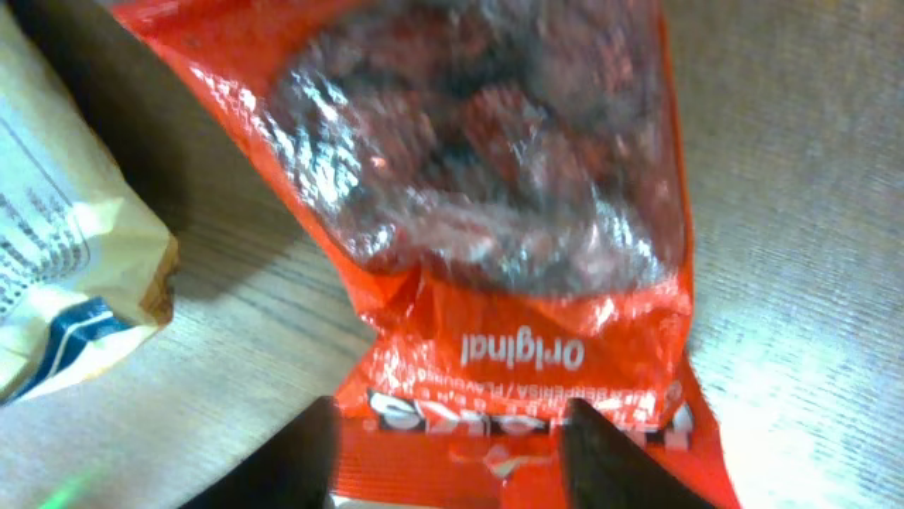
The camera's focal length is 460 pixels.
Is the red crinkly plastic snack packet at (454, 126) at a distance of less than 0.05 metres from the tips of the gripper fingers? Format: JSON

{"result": false}

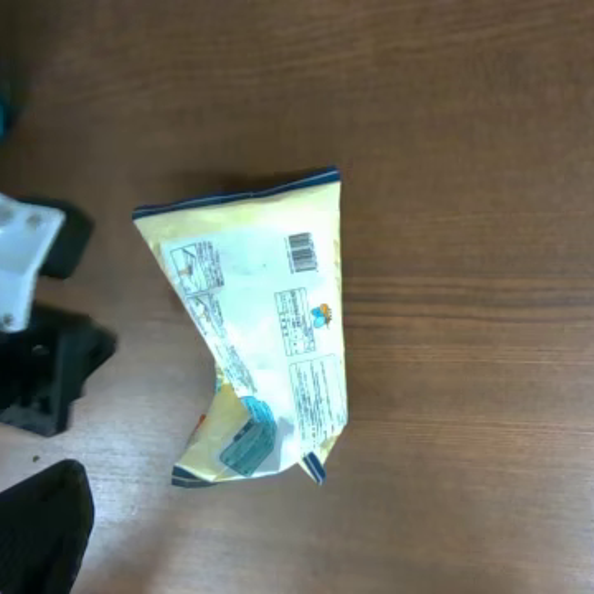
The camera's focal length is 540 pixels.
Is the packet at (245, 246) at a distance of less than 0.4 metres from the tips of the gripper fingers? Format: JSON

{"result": true}

